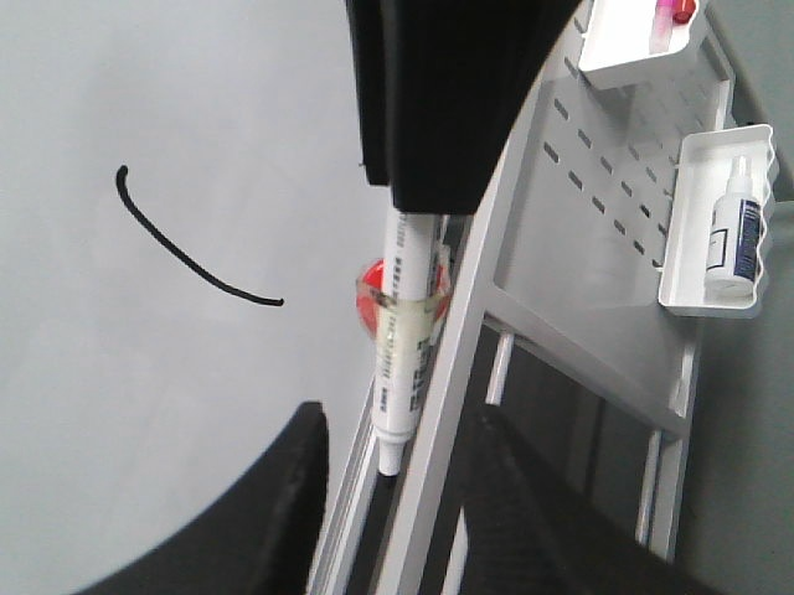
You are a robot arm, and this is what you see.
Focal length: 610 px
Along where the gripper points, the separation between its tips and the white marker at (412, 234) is 1.8 in.
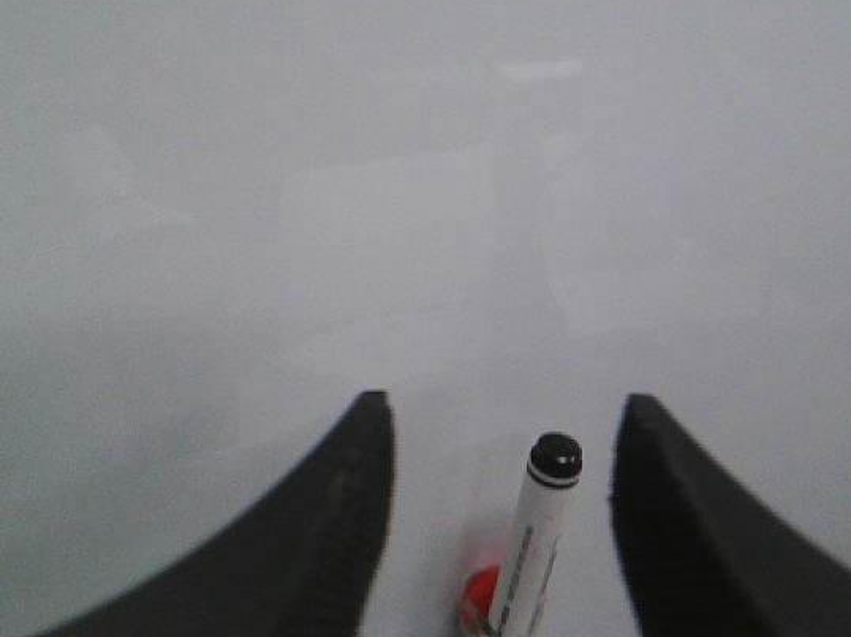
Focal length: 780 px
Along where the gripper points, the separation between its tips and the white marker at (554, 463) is 2.9 in.
